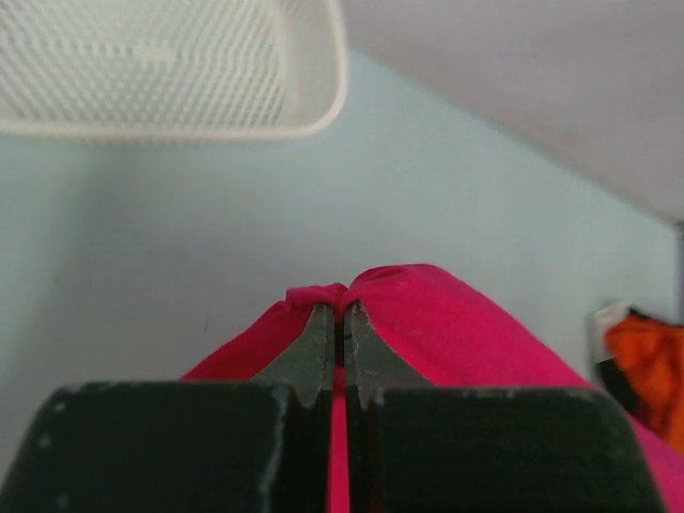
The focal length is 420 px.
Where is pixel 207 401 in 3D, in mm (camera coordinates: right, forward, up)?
(-11, 34, -11)

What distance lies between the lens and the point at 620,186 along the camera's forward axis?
0.772 meters

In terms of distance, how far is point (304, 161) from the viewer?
497mm

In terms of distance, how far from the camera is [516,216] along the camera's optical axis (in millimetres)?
644

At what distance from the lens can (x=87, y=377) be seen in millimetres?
375

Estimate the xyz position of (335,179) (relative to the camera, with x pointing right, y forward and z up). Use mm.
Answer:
(-13, 513, 99)

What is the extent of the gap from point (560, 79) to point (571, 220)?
24.5 cm

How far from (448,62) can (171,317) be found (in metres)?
0.483

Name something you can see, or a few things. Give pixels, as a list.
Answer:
- cloth (428, 321)

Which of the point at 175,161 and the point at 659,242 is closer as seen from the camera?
the point at 175,161

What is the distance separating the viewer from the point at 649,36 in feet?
1.560

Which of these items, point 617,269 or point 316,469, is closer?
point 316,469

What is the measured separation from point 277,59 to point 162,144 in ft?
0.571

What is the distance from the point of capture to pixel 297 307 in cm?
14.6

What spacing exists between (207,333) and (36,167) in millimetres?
219

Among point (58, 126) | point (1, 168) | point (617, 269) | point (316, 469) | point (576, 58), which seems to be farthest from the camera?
point (617, 269)

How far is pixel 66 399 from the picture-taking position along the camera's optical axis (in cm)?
3.4

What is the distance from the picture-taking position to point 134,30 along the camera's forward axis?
429mm
